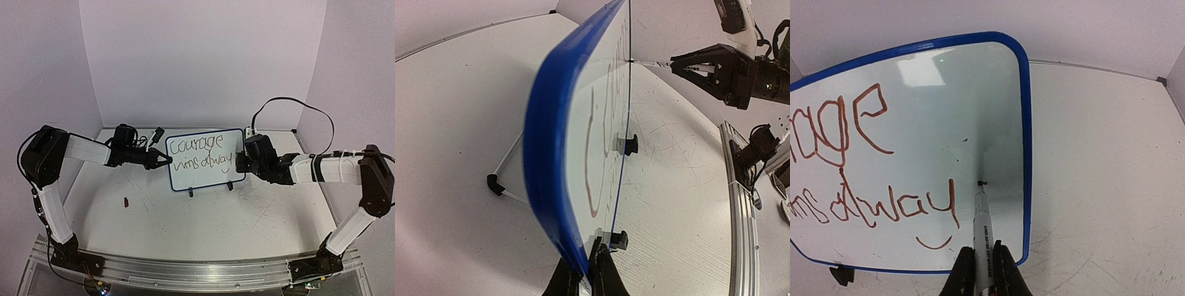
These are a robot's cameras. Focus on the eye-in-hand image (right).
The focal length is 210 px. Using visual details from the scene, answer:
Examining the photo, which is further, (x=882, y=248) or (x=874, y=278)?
(x=874, y=278)

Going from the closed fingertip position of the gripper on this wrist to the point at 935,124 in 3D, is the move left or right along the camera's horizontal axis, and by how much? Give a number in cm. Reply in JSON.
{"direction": "left", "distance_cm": 3.1}

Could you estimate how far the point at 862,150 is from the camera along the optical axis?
13.3 centimetres

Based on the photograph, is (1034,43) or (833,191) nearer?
(833,191)

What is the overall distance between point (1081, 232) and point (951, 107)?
22.2 cm

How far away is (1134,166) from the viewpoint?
10.85 inches

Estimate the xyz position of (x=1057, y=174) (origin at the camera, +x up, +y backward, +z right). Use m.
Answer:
(-0.035, -0.281, 0.104)

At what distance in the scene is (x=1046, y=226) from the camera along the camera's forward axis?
0.797 feet

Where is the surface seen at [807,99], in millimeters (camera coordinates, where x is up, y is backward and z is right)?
(35, -113, -124)

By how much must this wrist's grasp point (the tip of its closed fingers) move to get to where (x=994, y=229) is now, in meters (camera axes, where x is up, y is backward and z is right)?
(-0.016, -0.076, 0.007)

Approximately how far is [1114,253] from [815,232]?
358mm

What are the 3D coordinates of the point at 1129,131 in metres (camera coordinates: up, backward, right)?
(0.032, -0.312, 0.259)

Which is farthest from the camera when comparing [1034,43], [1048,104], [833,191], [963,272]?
[1034,43]

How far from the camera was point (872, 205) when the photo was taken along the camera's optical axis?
0.156 metres

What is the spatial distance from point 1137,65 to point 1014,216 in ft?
1.633

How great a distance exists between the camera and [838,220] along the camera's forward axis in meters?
0.165

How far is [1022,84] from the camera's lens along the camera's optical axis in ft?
0.386

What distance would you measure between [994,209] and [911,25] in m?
0.447

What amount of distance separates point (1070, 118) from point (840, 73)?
326 millimetres

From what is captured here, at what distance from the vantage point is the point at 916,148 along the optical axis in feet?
0.441

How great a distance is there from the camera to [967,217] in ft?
0.534

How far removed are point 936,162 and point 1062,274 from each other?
7.73 inches

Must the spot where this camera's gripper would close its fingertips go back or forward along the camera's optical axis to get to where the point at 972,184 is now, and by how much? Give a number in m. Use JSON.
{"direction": "forward", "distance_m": 0.054}

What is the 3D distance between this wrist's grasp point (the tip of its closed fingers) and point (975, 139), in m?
0.070

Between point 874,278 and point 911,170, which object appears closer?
point 911,170

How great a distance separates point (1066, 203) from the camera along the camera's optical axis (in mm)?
257

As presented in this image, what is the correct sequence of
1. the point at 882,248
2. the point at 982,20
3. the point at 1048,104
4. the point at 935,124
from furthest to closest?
the point at 982,20 → the point at 1048,104 → the point at 882,248 → the point at 935,124
